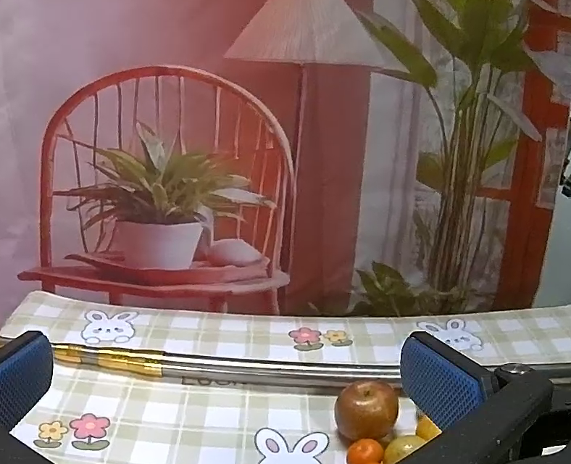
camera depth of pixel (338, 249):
92.0 cm
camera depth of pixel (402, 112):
83.3 cm
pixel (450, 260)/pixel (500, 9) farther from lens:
pixel (450, 260)
